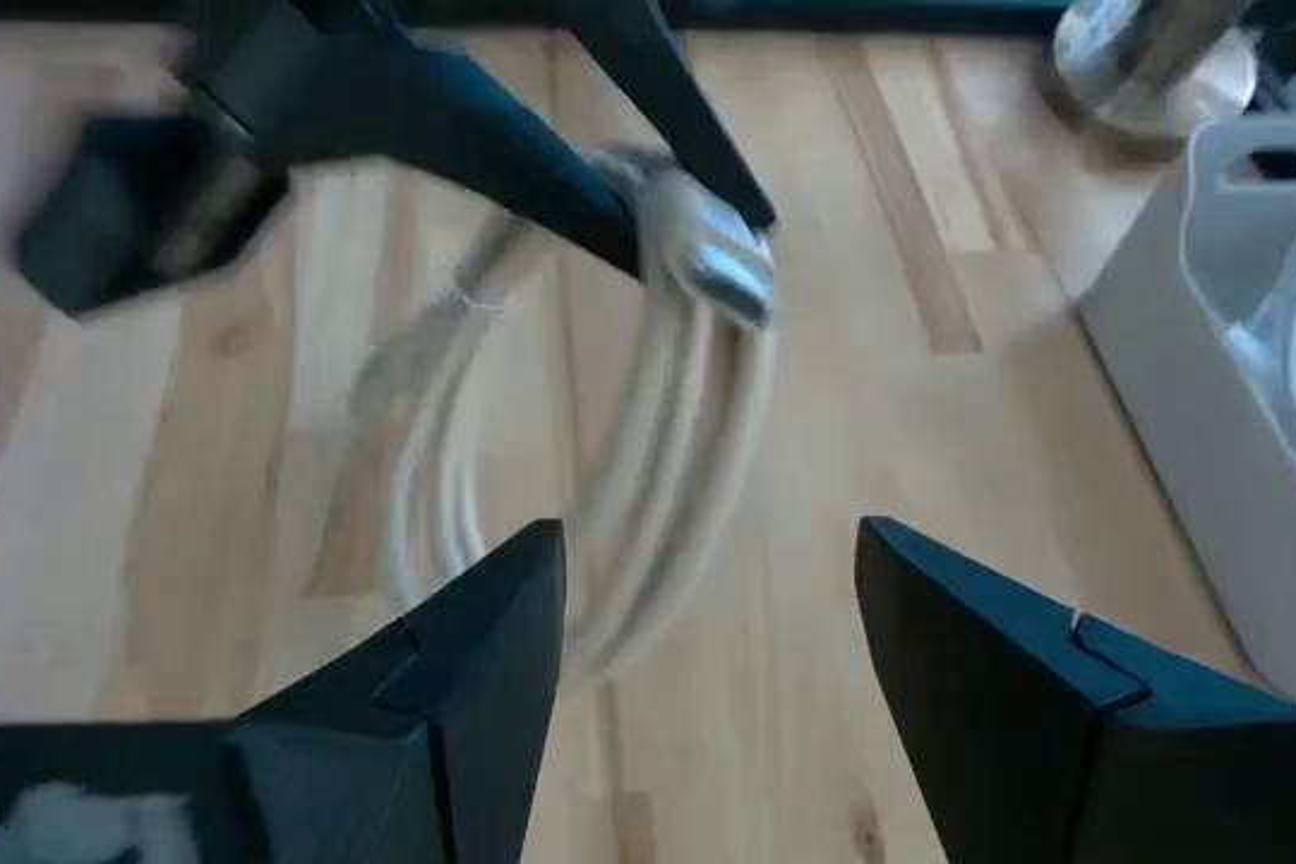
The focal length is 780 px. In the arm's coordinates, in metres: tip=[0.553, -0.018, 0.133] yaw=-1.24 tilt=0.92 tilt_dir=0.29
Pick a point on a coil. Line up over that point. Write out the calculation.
Coil: pixel (658, 481)
Going straight down, the gripper lands at: (666, 747)
Gap right in the image: about -0.009 m
Gap up in the image: about 0.019 m
Image right, in the arm's axes = (cos(yaw), sin(yaw)) = (cos(-1.24), sin(-1.24)) = (0.325, -0.946)
Image up, in the arm's axes = (-sin(yaw), cos(yaw)) = (0.946, 0.325)
Move = gap right * image right + gap up * image up = -0.009 * (0.325, -0.946) + 0.019 * (0.946, 0.325) = (0.015, 0.015) m
Goal = tip + move = (0.553, -0.018) + (0.015, 0.015) = (0.568, -0.003) m
Distance to move = sqrt(0.015^2 + 0.015^2) = 0.021 m
Already lined up (within 0.02 m)? 0.021 >= 0.02, so no
